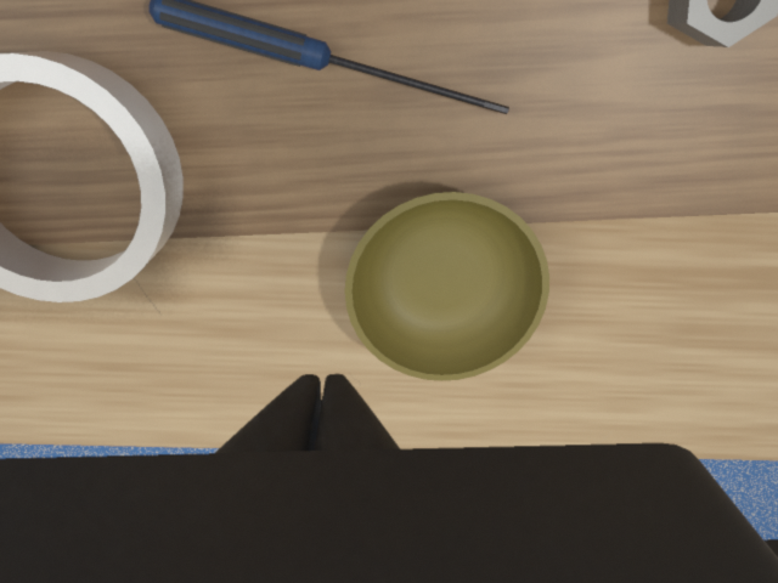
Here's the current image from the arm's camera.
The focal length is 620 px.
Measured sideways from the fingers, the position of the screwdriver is 2.2 cm to the left.
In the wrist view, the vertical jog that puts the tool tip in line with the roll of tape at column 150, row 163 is 2.5 cm up.
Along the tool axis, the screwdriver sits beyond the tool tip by 13.4 cm.
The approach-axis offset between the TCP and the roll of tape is 12.3 cm.
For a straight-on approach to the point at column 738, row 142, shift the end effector 16.2 cm to the right and 2.8 cm up.
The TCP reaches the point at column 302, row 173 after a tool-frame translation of 1.8 cm to the left, 1.7 cm up and 14.7 cm forward.
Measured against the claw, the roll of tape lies left.
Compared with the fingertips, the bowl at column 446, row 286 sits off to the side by 4.4 cm to the right.
